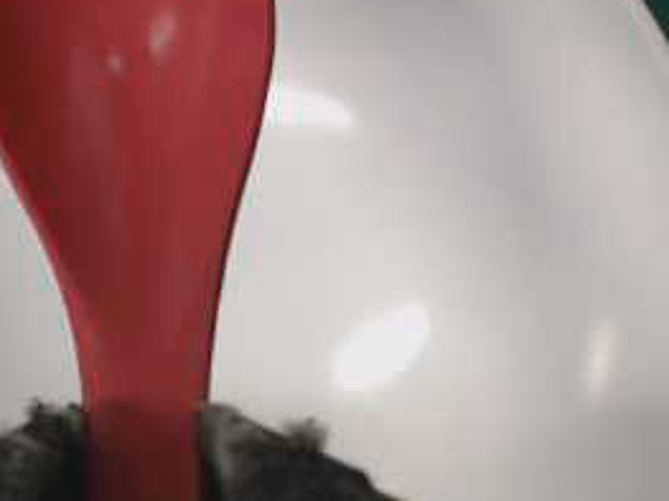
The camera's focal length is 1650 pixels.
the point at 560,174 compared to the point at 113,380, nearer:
point at 113,380
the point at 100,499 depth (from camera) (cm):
16
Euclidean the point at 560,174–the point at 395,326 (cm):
5
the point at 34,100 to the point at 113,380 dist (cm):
3
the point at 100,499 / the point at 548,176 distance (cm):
12
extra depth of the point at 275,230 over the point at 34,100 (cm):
12
